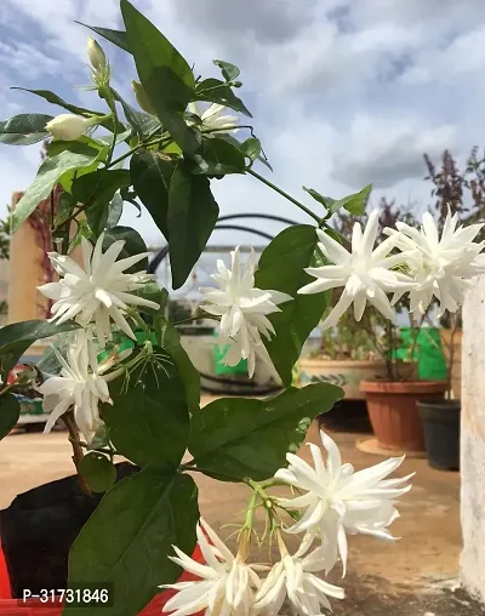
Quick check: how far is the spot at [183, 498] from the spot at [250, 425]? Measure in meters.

Around 0.15 m

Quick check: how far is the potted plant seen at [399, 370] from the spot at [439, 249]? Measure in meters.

Around 2.34 m

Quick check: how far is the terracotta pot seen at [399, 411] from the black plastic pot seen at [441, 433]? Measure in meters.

Around 0.34 m

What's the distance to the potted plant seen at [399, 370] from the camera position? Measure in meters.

Around 3.76 m

